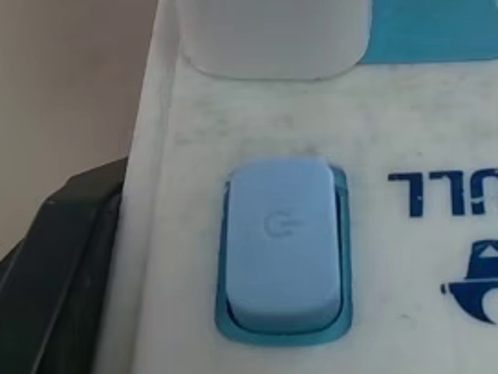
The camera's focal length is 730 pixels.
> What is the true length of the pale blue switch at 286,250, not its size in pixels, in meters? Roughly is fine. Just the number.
0.02
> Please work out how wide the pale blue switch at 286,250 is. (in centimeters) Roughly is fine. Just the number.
1
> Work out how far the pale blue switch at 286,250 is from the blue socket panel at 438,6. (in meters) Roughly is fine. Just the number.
0.04
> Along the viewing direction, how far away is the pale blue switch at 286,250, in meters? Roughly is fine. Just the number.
0.07
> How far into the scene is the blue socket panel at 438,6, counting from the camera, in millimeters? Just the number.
94
